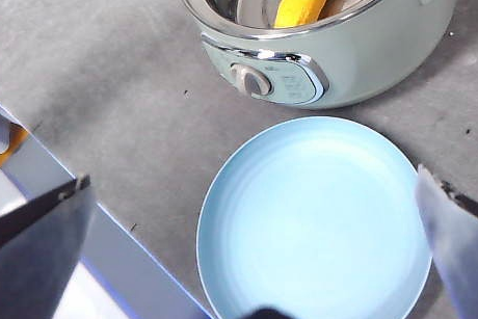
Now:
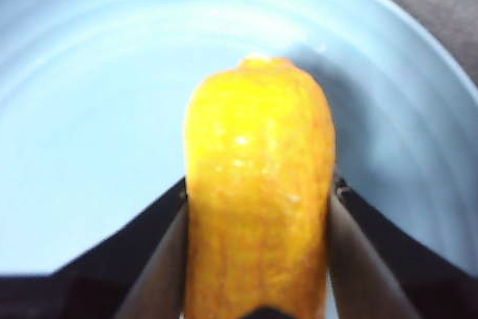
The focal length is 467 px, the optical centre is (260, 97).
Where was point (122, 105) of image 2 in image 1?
[299, 174]
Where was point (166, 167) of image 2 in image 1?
[313, 197]
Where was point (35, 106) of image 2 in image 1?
[269, 173]
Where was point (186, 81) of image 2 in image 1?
[322, 167]
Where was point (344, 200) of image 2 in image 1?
on the gripper
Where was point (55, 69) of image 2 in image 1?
[276, 160]
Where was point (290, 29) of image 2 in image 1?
[361, 151]
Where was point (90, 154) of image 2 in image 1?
[287, 191]
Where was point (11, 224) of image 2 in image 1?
[258, 213]
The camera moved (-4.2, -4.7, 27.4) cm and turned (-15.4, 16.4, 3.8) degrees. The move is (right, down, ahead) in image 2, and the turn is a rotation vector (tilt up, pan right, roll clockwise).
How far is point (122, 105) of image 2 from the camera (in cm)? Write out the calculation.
Same point in image 1: (299, 174)
Lens distortion: small
With the camera's turn undone = (299, 174) rotated by (15.4, -16.4, -3.8) degrees = (164, 49)
Shift in y = 49 - 105 = -56 px
Pixels from centre = 49 - 97 = -48 px
Depth = (focal length · move down - pixels from centre · move ahead) / shift = (467 · (-4.7) - (-48) · 27.4) / (-56) = (-2194.9 - (-1315.2)) / (-56) = -879.7 / (-56) = 15.7 cm
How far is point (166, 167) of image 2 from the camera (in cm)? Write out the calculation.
Same point in image 1: (313, 197)
Lens distortion: small
With the camera's turn undone = (313, 197) rotated by (15.4, -16.4, -3.8) degrees = (180, 70)
Shift in y = 70 - 167 = -97 px
Pixels from centre = 70 - 97 = -27 px
Depth = (focal length · move down - pixels from centre · move ahead) / shift = (467 · (-4.7) - (-27) · 27.4) / (-97) = (-2194.9 - (-739.8)) / (-97) = -1455.1 / (-97) = 15.0 cm
